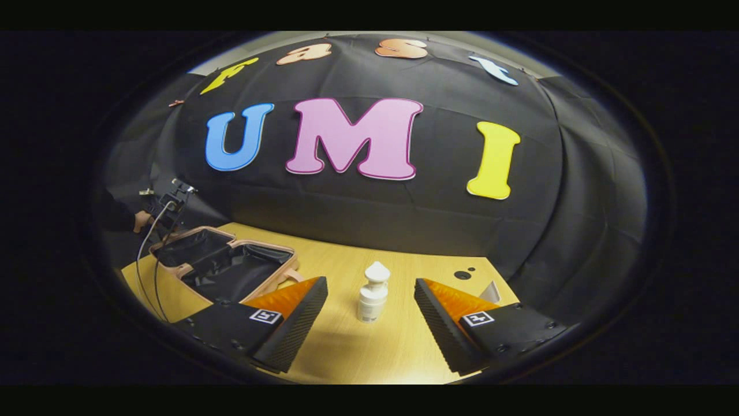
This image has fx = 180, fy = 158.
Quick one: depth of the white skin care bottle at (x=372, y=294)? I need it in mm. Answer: About 248 millimetres.
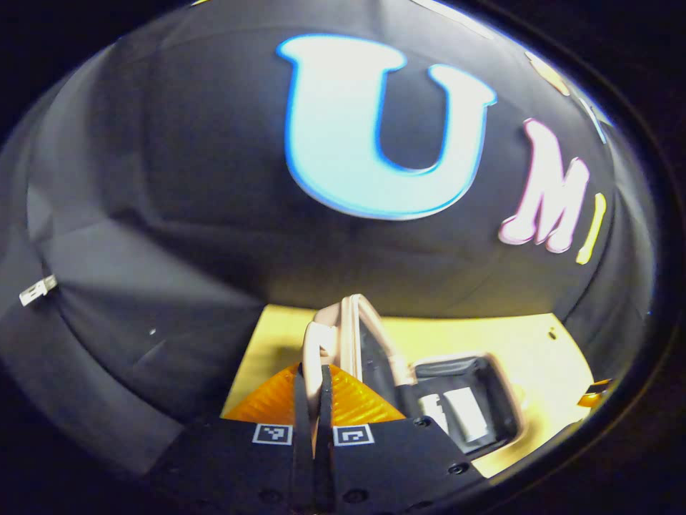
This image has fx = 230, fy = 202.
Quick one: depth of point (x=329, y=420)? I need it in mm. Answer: About 70 millimetres.
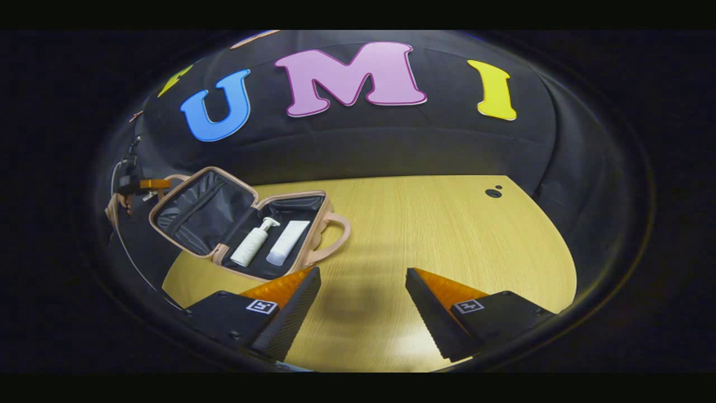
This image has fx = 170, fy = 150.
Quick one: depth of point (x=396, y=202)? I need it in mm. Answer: About 457 millimetres.
